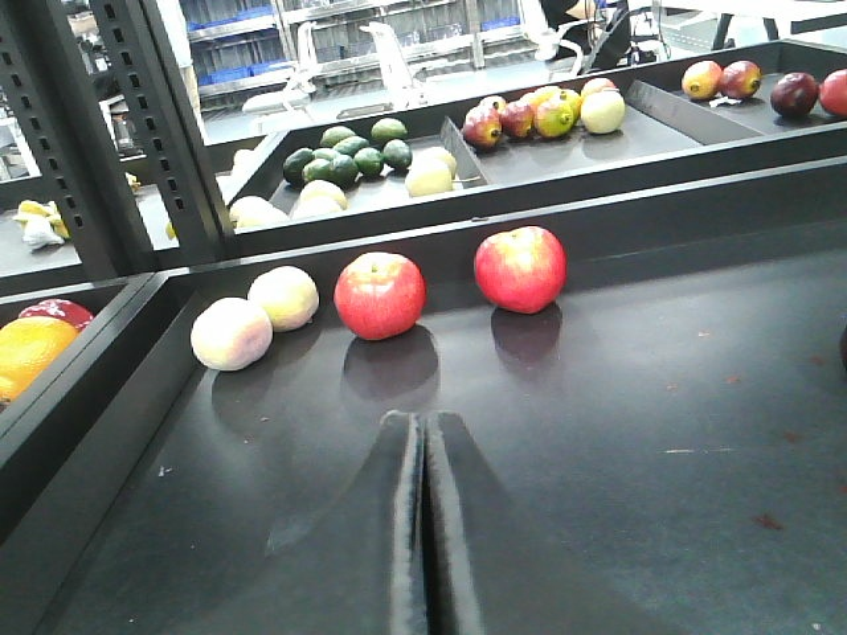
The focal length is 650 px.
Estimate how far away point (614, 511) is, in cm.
44.2
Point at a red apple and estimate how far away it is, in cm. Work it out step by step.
Pixel: (380, 290)
Endpoints: (334, 295), (425, 295)
Size in pixels = 425 − 334 = 91 px
Physical size ≈ 9.8 cm
Distance = focal length × physical size ÷ size in pixels = 650 × 9.8 ÷ 91 = 70.0 cm
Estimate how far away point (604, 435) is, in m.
0.511
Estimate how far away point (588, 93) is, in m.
1.412
